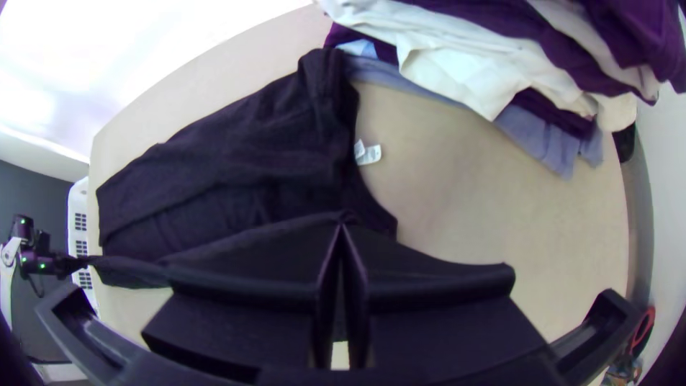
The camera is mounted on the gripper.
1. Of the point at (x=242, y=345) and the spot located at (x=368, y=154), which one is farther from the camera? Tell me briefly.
The spot located at (x=368, y=154) is the farther one.
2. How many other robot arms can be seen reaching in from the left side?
Just one.
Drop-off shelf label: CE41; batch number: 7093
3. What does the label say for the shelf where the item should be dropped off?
The drop-off shelf label is CE41.
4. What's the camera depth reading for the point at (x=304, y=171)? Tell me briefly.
Looks like 24.0 centimetres.
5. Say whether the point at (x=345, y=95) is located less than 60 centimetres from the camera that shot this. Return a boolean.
True
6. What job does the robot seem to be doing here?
It seems to be folding or spreading out laundry on a table.
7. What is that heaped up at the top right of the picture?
It is a pile of clothes or cloths in white, purple and greyish blue.
